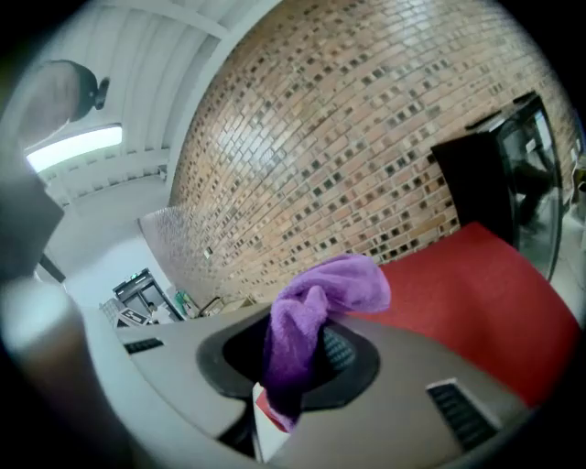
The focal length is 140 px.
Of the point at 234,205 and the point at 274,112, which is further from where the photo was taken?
the point at 234,205

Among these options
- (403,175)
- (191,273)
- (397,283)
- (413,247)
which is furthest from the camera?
(191,273)

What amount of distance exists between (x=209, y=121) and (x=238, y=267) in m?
1.43

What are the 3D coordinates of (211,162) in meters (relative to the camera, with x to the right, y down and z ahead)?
(-0.703, -0.602, 1.020)

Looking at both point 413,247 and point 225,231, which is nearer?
point 413,247

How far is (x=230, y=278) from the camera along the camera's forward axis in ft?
5.32

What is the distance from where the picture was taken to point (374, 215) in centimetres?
68.2

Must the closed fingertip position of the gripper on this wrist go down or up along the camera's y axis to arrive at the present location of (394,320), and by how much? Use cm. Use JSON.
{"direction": "down", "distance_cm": 19.5}

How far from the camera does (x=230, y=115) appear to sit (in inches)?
30.47

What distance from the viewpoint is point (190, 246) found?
1.85 m

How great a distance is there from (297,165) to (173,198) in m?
1.91

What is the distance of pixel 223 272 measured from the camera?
5.378ft

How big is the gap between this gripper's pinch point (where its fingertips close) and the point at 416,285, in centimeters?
47.3

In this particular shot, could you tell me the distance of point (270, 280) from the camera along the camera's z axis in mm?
1273

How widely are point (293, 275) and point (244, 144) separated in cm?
106.4

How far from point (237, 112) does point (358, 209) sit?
1027mm

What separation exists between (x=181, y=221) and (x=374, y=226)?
2.29 meters

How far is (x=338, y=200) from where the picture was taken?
0.73 metres

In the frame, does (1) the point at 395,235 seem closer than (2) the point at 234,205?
Yes

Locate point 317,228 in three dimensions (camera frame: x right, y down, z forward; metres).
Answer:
(0.159, -0.021, 0.860)

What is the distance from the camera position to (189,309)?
10.823ft

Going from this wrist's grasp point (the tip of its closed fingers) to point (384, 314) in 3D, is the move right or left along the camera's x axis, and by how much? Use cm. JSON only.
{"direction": "right", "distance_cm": 28.5}

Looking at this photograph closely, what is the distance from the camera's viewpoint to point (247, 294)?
1.59 meters

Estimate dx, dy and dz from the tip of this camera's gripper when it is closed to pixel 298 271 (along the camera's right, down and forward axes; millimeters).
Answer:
(61, 264, 964)

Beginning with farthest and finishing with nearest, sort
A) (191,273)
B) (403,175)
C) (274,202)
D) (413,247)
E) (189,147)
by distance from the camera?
1. (191,273)
2. (189,147)
3. (274,202)
4. (413,247)
5. (403,175)

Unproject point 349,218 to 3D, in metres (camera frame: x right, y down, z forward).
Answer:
(0.325, -0.077, 0.747)

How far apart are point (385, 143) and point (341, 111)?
0.27 metres
